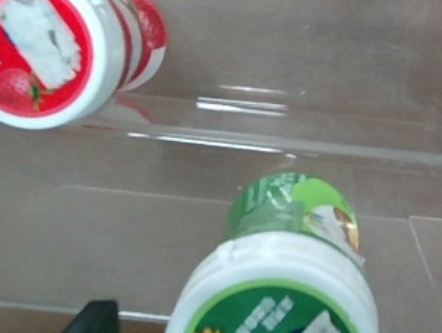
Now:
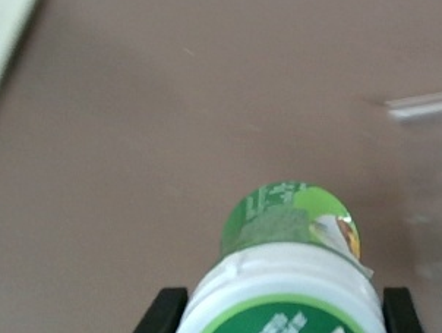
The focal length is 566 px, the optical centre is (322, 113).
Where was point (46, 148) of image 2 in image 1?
out of view
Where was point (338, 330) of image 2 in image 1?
moved
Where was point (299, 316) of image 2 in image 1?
moved
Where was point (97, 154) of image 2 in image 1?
out of view
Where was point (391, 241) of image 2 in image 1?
out of view
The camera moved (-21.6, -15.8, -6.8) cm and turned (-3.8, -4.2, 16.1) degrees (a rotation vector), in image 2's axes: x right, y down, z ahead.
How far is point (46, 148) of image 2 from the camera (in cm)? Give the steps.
Same point in image 1: out of view, so can't triangulate
Depth by eye: about 41.3 cm
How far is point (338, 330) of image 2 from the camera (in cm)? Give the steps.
Same point in image 1: it moved, so can't triangulate
Depth by eye: about 12.8 cm
